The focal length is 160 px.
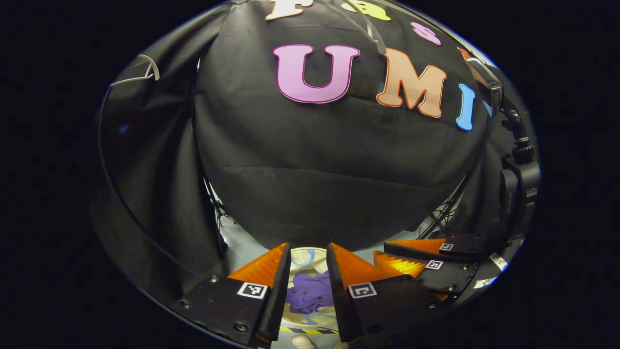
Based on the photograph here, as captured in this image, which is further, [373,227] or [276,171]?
[373,227]

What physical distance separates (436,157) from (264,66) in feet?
2.601

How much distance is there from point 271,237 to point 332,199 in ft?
1.432

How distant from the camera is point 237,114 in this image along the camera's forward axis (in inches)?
17.90

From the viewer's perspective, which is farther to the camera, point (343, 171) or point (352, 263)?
point (343, 171)

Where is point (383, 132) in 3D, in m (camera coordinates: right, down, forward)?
(0.255, -0.178, 0.471)

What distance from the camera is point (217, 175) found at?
0.582 m

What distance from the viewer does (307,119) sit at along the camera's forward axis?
0.469m

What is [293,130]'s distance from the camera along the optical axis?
0.487 meters

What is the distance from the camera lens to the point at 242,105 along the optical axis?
0.442 meters

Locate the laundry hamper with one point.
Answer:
(310, 253)

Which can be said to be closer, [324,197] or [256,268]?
[256,268]

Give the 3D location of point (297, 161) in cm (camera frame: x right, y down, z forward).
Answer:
(-4.5, -6.5, 54.0)

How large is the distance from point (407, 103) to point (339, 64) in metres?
0.270

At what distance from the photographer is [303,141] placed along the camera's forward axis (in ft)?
1.658

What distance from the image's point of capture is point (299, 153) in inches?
20.74

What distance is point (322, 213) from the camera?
2.170ft

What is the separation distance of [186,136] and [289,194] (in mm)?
504
